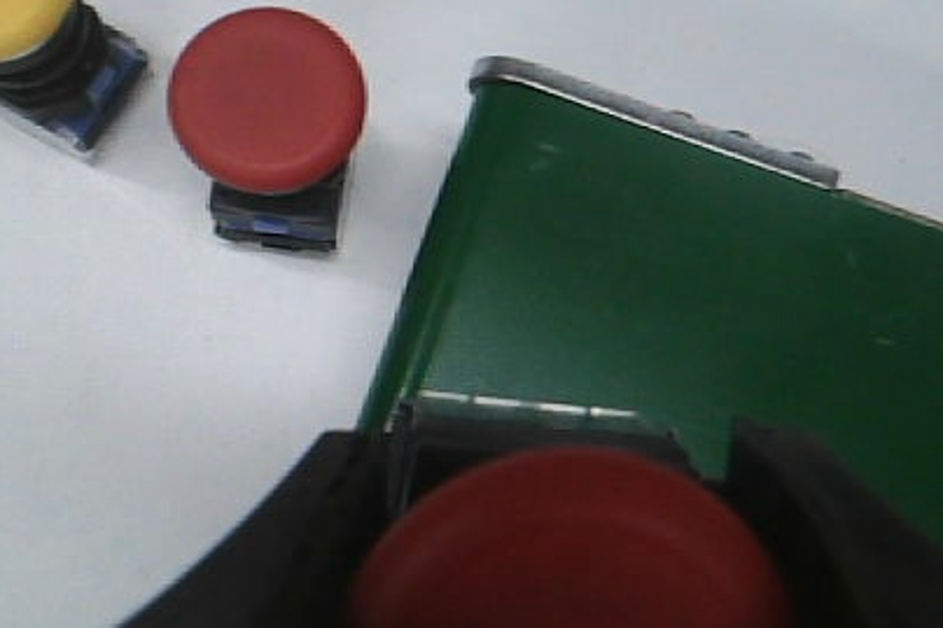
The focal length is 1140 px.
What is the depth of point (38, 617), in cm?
27.0
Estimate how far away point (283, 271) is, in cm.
29.5
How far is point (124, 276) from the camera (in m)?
0.289
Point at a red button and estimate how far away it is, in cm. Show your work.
Location: (264, 85)
Endpoints: (169, 100), (365, 100)
Apparent size = 365 − 169 = 196 px
True size ≈ 3.8 cm
Depth = focal length × true size / apparent size = 1140 × 3.8 / 196 = 22.1 cm
